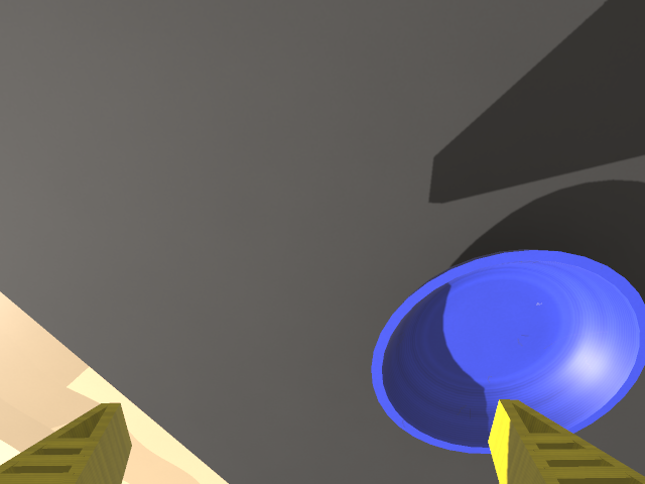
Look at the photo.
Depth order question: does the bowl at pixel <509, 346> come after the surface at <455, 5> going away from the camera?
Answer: yes
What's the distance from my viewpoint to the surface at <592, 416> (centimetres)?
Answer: 15.4 cm
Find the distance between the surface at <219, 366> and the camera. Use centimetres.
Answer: 16.9 cm
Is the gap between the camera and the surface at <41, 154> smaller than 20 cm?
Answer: yes
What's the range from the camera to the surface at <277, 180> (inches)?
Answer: 5.3 in
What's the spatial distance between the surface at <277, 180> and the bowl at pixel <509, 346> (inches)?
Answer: 3.5 in
